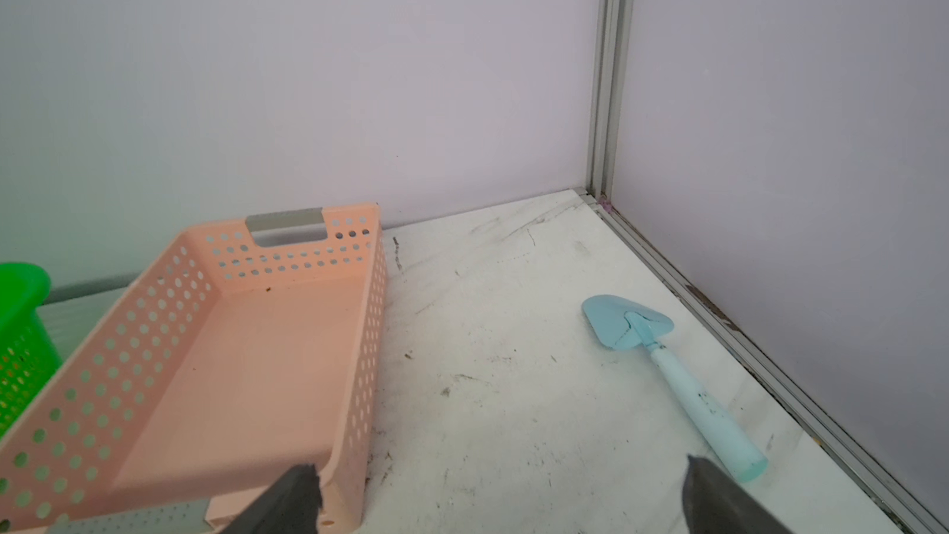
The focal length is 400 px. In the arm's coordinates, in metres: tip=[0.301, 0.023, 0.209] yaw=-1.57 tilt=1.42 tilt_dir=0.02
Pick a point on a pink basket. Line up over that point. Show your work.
Pink basket: pixel (216, 384)
Going straight down, the gripper lands: below the picture
Gap right in the picture ≈ -0.269 m
Gap up in the picture ≈ 0.186 m
Picture right, in the arm's axes = (cos(yaw), sin(yaw)) = (cos(-1.57), sin(-1.57)) = (0.001, -1.000)
Picture up, in the arm's axes = (-sin(yaw), cos(yaw)) = (1.000, 0.001)
Move = gap right × picture right + gap up × picture up = -0.269 × (0.001, -1.000) + 0.186 × (1.000, 0.001) = (0.186, 0.269) m
New position = tip + move = (0.301, 0.023) + (0.186, 0.269) = (0.487, 0.292) m
Length of the move = √(0.186² + 0.269²) = 0.327 m
Lined up before moving (within 0.02 m)? 0.327 ≥ 0.02, so no
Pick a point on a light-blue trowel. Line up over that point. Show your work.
Light-blue trowel: pixel (629, 325)
Going straight down, the gripper lands: below the picture
Gap right in the picture ≈ 0.110 m
Gap up in the picture ≈ 0.207 m
Picture right, in the arm's axes = (cos(yaw), sin(yaw)) = (cos(-1.57), sin(-1.57)) = (0.001, -1.000)
Picture up, in the arm's axes = (-sin(yaw), cos(yaw)) = (1.000, 0.001)
Move = gap right × picture right + gap up × picture up = 0.110 × (0.001, -1.000) + 0.207 × (1.000, 0.001) = (0.207, -0.110) m
New position = tip + move = (0.301, 0.023) + (0.207, -0.110) = (0.508, -0.087) m
Length of the move = √(0.207² + (-0.110)²) = 0.234 m
Lined up before moving (within 0.02 m)? 0.234 ≥ 0.02, so no
